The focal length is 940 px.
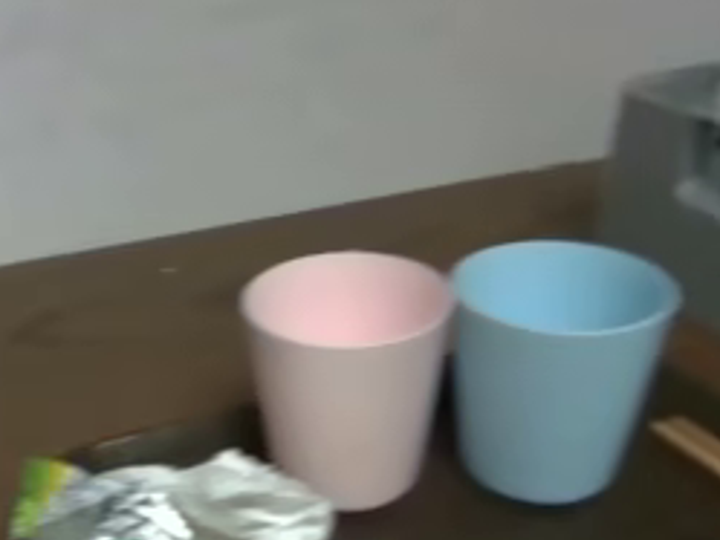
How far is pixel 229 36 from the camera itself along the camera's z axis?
0.60 meters

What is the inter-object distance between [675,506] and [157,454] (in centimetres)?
20.9

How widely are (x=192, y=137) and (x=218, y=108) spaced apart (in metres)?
0.03

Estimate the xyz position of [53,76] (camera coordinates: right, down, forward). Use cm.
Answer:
(-18.6, -11.9, 56.0)

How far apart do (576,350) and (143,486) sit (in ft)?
0.50

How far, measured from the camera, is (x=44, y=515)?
0.28m

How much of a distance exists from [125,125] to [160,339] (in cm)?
16.2

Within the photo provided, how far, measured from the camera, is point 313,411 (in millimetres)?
340

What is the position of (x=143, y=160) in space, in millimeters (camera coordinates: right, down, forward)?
(-141, -72, 603)

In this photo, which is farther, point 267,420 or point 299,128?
point 299,128

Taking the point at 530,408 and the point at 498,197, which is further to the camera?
the point at 498,197

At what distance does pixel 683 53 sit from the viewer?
74.9 cm

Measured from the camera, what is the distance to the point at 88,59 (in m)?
0.56

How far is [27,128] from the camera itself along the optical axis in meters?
0.56

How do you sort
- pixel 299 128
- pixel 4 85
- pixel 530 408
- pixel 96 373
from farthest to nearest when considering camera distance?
1. pixel 299 128
2. pixel 4 85
3. pixel 96 373
4. pixel 530 408

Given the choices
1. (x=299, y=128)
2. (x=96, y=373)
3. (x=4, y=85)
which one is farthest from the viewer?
(x=299, y=128)

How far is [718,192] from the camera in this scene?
0.51m

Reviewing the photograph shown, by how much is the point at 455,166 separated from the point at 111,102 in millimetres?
253

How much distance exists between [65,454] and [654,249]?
1.087ft

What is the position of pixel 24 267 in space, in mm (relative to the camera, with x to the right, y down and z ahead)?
(-217, -3, 585)

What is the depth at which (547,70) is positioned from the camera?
0.71m

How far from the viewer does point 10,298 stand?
54.2 cm
